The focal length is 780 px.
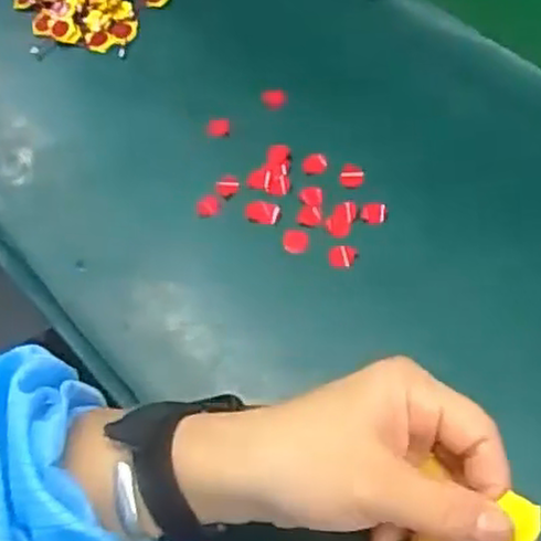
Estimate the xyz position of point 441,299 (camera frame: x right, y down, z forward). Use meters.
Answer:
(0.103, 0.017, 0.471)

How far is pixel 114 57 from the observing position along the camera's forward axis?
24.65 inches

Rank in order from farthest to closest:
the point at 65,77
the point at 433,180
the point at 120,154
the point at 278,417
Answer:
the point at 65,77
the point at 120,154
the point at 433,180
the point at 278,417

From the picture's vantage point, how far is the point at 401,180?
1.664 ft

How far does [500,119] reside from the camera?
1.642ft

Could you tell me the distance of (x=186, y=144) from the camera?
56.2 centimetres

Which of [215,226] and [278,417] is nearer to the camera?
[278,417]

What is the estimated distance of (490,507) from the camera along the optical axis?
0.311 metres

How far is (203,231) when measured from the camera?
1.722 ft

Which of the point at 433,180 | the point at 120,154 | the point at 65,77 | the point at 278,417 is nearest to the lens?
the point at 278,417

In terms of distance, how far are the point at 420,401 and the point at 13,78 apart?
47.4 centimetres

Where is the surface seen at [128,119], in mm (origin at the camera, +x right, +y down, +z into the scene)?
(-107, -114, 590)

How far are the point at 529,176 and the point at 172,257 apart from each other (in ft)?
0.768

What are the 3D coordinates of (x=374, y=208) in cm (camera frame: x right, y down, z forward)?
(6.7, -4.1, 50.4)

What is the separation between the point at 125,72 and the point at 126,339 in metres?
0.230

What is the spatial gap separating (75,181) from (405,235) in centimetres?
24.0

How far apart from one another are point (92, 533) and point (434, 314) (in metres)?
0.239

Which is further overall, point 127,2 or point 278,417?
point 127,2

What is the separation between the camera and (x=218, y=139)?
1.826 ft

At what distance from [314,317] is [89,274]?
0.154m

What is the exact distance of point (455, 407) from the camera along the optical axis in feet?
1.065

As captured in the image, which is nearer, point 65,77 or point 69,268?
point 69,268

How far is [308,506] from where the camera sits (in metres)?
0.310
